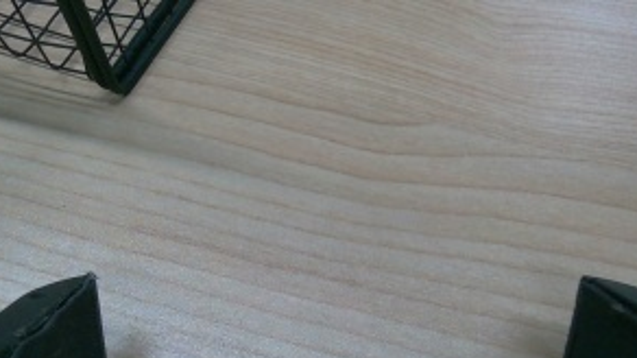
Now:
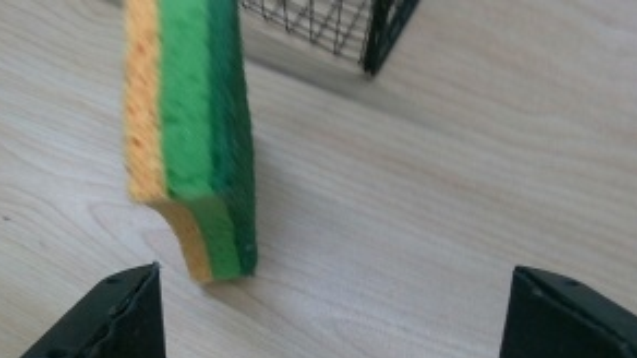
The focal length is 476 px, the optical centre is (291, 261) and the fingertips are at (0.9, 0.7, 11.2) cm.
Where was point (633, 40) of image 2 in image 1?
[533, 7]
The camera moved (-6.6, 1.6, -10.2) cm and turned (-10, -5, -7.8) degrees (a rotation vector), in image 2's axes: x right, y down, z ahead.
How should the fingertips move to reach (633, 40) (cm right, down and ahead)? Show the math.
Same point in image 1: (533, 7)
Lens distortion: small
Without the rotation = (533, 7) rotated by (10, 5, 7.8) degrees = (666, -84)
Parallax in y = -84 - 40 = -124 px
Pixels from centre = -84 - 261 = -345 px
Depth = (focal length * move down - pixels from centre * move ahead) / parallax = (476 * 1.6 - (-345) * (-10.2)) / (-124) = (761.6 - 3519) / (-124) = -2757.4 / (-124) = 22.2 cm
Right of the camera ~ 16.1 cm
Down from the camera ~ -10.5 cm
Offset = (right, down, depth) - fingertips = (16.1, -10.5, 22.2) - (0.9, 0.7, 11.2) = (15.2, -11.2, 11.0) cm
Between the fingers? no
